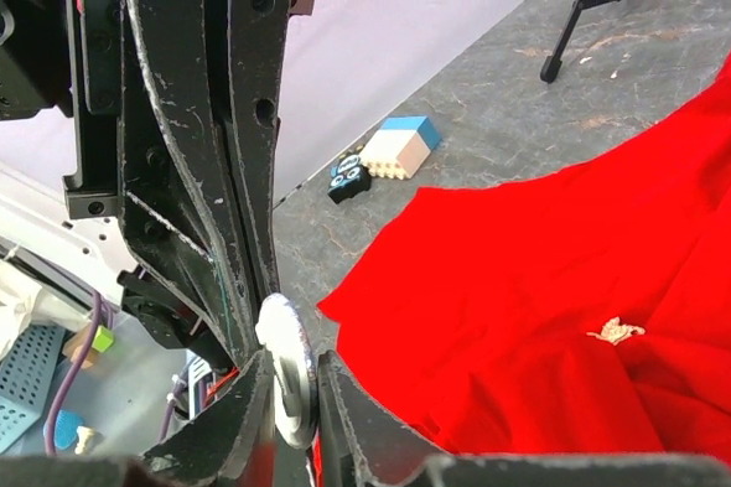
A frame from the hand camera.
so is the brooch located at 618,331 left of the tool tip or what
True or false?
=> false
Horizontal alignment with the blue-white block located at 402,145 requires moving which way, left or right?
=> right
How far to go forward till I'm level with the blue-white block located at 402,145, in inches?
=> 15.3 in
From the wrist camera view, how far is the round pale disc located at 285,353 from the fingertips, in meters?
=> 0.010 m
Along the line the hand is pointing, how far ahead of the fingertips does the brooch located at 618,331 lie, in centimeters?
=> 9.6 cm
